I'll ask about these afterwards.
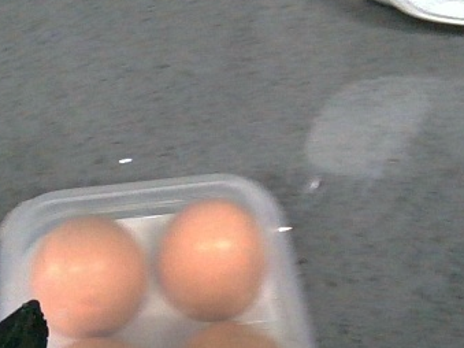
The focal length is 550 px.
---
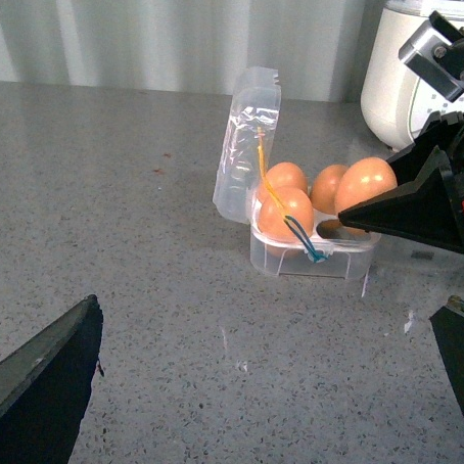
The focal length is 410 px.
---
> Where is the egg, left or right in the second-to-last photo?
left
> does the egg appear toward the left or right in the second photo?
right
